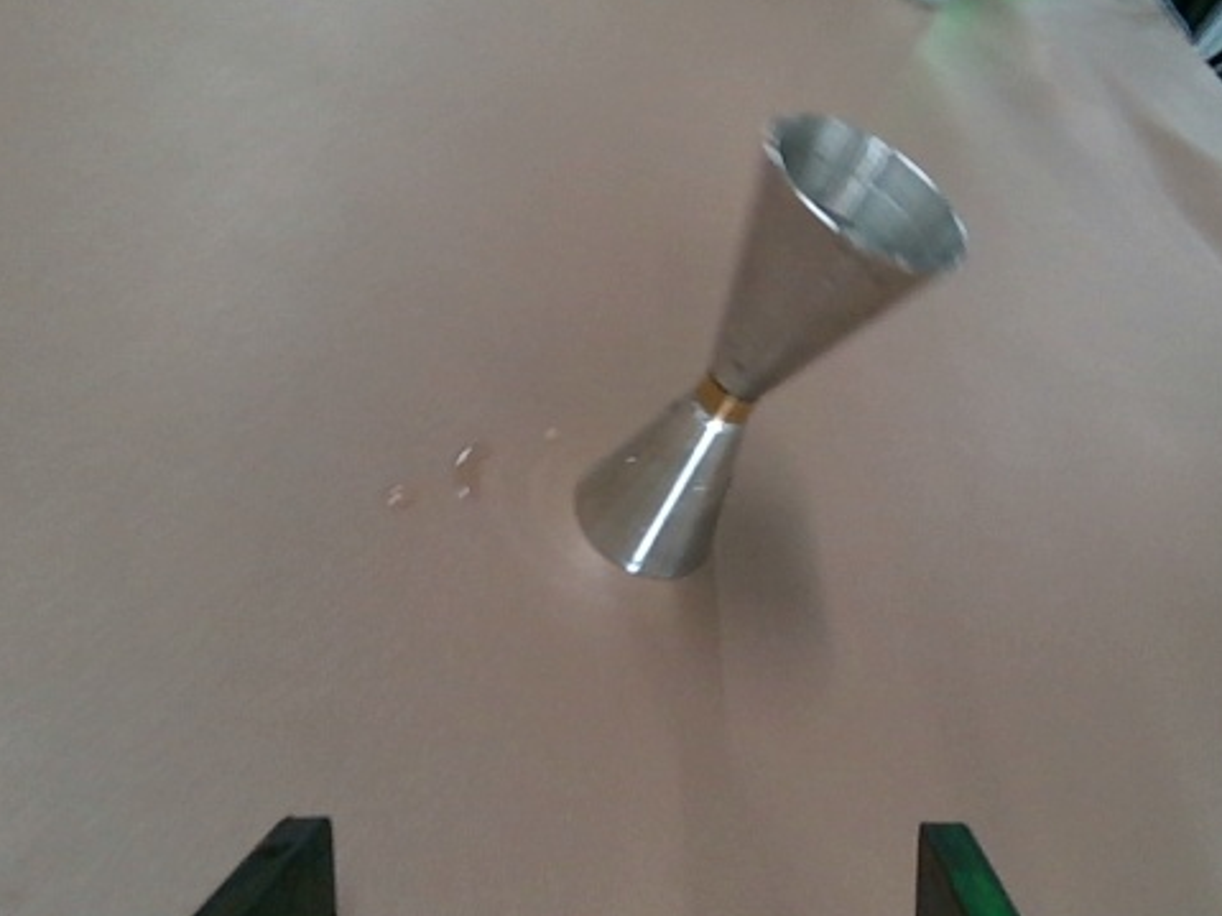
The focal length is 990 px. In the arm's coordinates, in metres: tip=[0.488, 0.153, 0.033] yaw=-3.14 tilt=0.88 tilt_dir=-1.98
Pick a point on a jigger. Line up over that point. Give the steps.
Jigger: pixel (641, 493)
Spot straight below the gripper: (544, 911)
Gap right in the image ≈ 0.015 m
Gap up in the image ≈ 0.105 m
Image right, in the arm's axes = (cos(yaw), sin(yaw)) = (cos(-3.14), sin(-3.14)) = (-1.000, -0.002)
Image up, in the arm's axes = (-sin(yaw), cos(yaw)) = (0.002, -1.000)
Move = gap right · image right + gap up · image up = 0.015 · (-1.000, -0.002) + 0.105 · (0.002, -1.000) = (-0.015, -0.105) m
New position = tip + move = (0.488, 0.153) + (-0.015, -0.105) = (0.473, 0.048) m
Length of the move = √((-0.015)² + (-0.105)²) = 0.106 m
Already lined up (within 0.02 m)? 0.106 ≥ 0.02, so no
